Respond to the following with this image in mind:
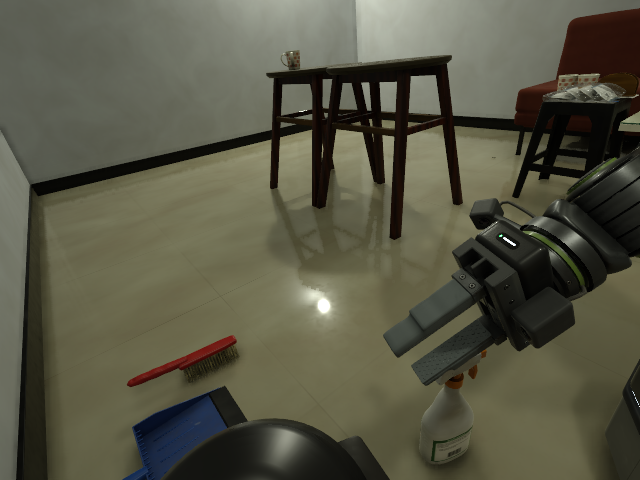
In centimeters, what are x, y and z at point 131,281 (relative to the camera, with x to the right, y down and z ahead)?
(-78.8, 17.4, 139.2)

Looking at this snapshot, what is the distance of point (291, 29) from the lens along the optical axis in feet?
11.436

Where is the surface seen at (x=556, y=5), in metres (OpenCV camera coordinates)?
(1.766, -1.751, 2.485)

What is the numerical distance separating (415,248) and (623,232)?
1170 millimetres

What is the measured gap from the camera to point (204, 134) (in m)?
3.285

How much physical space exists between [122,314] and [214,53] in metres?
2.781

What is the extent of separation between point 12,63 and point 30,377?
2568 mm

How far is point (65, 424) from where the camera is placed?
83.2 centimetres

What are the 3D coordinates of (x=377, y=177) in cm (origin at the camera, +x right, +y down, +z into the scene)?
(36.5, -39.7, 211.3)

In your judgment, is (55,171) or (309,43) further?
(309,43)

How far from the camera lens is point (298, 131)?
12.873ft

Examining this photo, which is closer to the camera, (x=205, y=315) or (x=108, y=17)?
(x=205, y=315)

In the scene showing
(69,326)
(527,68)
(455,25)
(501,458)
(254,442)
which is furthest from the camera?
(455,25)

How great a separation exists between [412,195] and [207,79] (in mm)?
2371

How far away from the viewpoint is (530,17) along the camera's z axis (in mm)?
2633

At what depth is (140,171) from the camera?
3.030 m

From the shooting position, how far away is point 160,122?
301.3 cm

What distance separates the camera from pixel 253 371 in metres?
0.920

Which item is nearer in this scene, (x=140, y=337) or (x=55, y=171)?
(x=140, y=337)

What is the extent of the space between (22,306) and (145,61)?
2.454 metres

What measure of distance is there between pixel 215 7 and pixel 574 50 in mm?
2901

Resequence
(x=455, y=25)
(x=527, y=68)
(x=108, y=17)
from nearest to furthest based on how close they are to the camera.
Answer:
1. (x=108, y=17)
2. (x=527, y=68)
3. (x=455, y=25)

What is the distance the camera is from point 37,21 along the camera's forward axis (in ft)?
7.669
